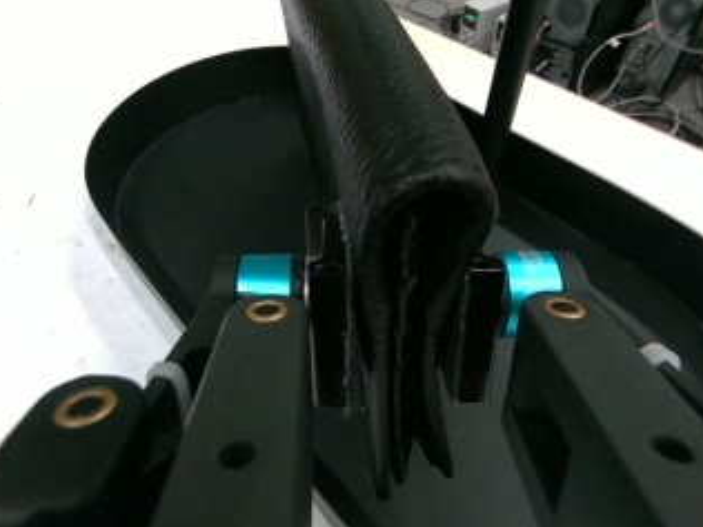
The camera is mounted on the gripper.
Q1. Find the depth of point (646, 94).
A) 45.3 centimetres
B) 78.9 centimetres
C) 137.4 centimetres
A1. C) 137.4 centimetres

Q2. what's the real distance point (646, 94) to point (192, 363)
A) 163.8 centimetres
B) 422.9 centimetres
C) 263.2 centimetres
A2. A) 163.8 centimetres

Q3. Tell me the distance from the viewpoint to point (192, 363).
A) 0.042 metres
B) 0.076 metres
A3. B) 0.076 metres

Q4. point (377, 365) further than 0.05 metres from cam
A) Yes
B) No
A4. A) Yes

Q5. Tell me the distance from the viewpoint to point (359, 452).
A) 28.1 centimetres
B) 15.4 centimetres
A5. B) 15.4 centimetres

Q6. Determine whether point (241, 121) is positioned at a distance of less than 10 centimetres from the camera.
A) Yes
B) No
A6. B) No

